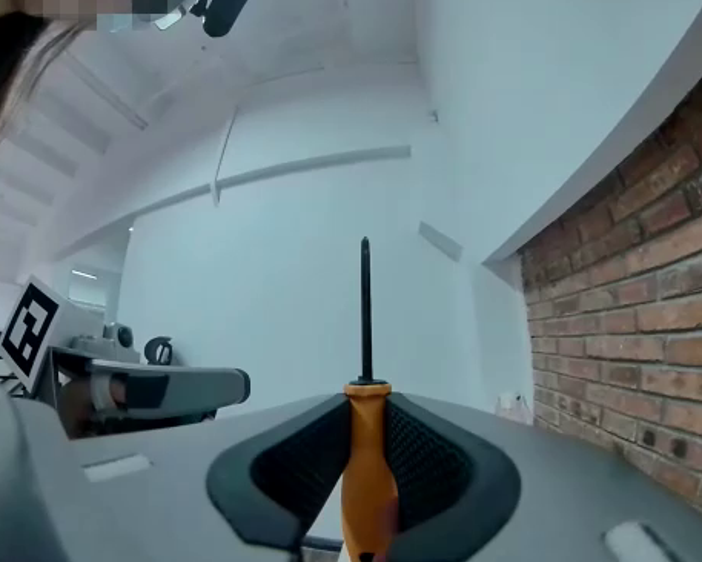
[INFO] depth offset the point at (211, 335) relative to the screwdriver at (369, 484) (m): 1.1
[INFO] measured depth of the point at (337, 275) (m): 1.1
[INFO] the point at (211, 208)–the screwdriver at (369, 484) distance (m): 1.7
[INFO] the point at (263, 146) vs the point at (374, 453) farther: point at (263, 146)
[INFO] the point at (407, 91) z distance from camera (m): 1.2
